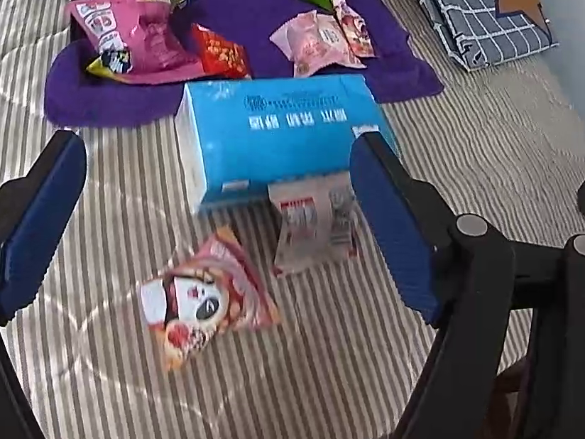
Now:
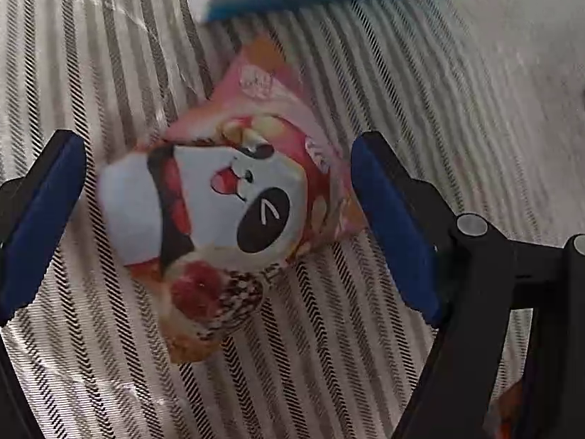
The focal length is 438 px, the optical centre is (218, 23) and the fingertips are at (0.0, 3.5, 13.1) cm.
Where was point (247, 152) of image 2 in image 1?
[204, 281]
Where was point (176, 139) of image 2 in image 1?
[176, 273]
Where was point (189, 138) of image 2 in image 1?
[181, 273]
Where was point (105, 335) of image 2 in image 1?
[134, 363]
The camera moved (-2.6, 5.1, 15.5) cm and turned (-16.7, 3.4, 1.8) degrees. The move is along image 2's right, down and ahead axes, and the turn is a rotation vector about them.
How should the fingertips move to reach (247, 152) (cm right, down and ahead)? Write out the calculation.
Same point in image 1: (204, 281)
Lens distortion: large, but it mostly cancels out here
Without the rotation = (204, 281) rotated by (16.7, -3.4, -1.8) degrees = (186, 132)
Parallax in x = 186 - 247 = -61 px
Pixels from centre = 186 - 218 = -32 px
Depth = (focal length · move right - pixels from centre · move ahead) / parallax = (438 · (-2.6) - (-32) · 15.5) / (-61) = (-1138.8 - (-496)) / (-61) = -642.8 / (-61) = 10.5 cm
Right of the camera = (x - centre x) · depth / focal length = (247 - 218) · 10.5 / 438 = 0.7 cm
Down from the camera = (y - centre y) · depth / focal length = (152 - 23) · 10.5 / 438 = 3.1 cm
From the fingertips = (right, down, depth) - fingertips = (0.7, 3.1, 10.5) - (0.0, 3.5, 13.1) = (0.7, -0.4, -2.6) cm
Would the fingertips close on that exact spot? yes
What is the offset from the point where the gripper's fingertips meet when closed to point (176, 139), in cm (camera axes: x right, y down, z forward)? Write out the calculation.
Same point in image 1: (176, 273)
Lens distortion: too large to triangulate
Depth ≈ 11.3 cm
Right of the camera = (x - centre x) · depth / focal length = (176 - 218) · 11.3 / 438 = -1.1 cm
Down from the camera = (y - centre y) · depth / focal length = (139 - 23) · 11.3 / 438 = 3.0 cm
From the fingertips = (right, down, depth) - fingertips = (-1.1, 3.0, 11.3) - (0.0, 3.5, 13.1) = (-1.1, -0.5, -1.8) cm
Would the fingertips close on that exact spot? yes
